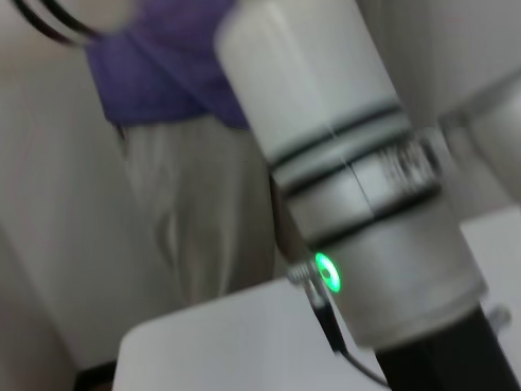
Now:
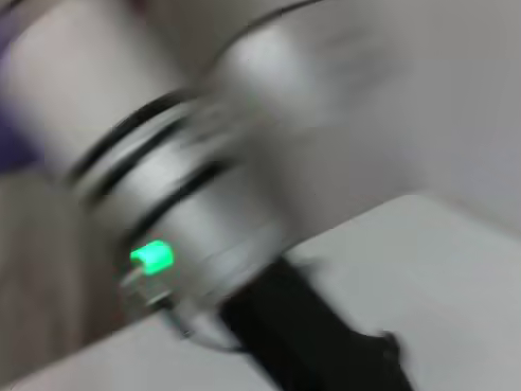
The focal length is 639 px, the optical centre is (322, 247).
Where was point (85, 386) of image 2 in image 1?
[215, 345]
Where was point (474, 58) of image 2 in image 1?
out of view
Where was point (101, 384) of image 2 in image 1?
[230, 346]
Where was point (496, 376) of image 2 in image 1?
out of view
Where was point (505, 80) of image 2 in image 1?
out of view
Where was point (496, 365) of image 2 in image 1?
out of view
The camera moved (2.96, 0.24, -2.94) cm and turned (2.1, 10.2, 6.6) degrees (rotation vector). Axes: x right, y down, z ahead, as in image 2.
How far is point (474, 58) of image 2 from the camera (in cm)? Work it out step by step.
In image 1: out of view, so can't triangulate
Depth by eye ≈ 60.8 cm
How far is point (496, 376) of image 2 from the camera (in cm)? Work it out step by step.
In image 1: out of view, so can't triangulate
Depth by eye ≈ 49.3 cm
